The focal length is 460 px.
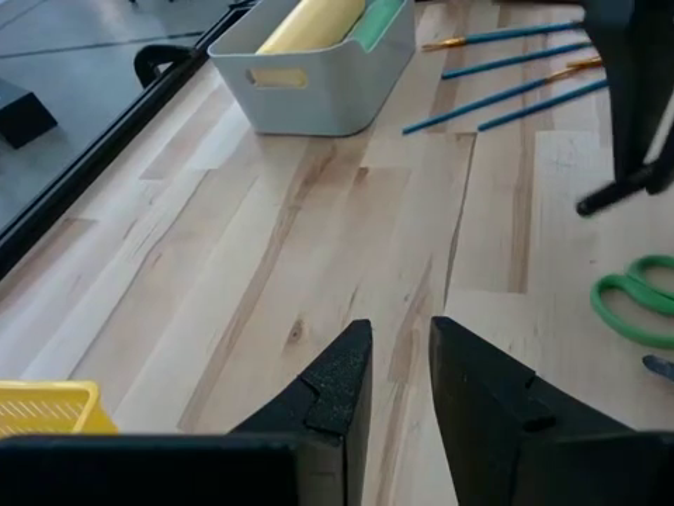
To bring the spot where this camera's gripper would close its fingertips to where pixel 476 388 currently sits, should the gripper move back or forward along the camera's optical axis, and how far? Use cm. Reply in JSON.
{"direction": "back", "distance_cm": 3.7}

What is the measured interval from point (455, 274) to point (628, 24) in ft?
0.487

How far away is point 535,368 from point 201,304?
0.210 metres

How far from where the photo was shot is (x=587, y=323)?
0.229 meters

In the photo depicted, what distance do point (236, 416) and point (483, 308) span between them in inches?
5.81

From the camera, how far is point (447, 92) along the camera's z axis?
0.409 m

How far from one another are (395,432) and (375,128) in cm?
26.5

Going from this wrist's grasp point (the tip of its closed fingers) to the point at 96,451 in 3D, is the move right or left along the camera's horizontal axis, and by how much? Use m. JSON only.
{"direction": "left", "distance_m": 0.034}

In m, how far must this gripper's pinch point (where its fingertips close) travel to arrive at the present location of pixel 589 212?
0.137

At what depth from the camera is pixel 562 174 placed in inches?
11.95

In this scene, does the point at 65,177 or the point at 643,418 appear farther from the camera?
the point at 65,177

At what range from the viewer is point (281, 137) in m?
0.426

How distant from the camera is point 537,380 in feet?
0.234

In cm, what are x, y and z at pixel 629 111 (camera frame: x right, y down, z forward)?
(13.0, -6.3, 19.5)

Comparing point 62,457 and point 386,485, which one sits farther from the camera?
point 386,485

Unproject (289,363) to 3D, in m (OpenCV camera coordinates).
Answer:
(-0.027, 0.063, 0.260)

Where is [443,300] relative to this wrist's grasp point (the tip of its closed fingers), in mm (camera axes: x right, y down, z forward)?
(46, 7, 152)

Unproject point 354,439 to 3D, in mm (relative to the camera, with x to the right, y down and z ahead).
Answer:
(3, 27, 67)

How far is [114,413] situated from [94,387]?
0.071 m

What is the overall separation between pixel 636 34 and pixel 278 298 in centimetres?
23.0

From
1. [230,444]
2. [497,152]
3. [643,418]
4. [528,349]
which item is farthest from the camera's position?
[497,152]

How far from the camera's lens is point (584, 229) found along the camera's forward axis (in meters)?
0.268

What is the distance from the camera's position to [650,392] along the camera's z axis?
0.198m

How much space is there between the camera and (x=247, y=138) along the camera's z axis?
0.439 metres

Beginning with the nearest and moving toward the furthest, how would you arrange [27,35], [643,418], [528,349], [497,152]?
1. [643,418]
2. [528,349]
3. [497,152]
4. [27,35]

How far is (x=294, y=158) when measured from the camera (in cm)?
39.8

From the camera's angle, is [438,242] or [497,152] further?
[497,152]
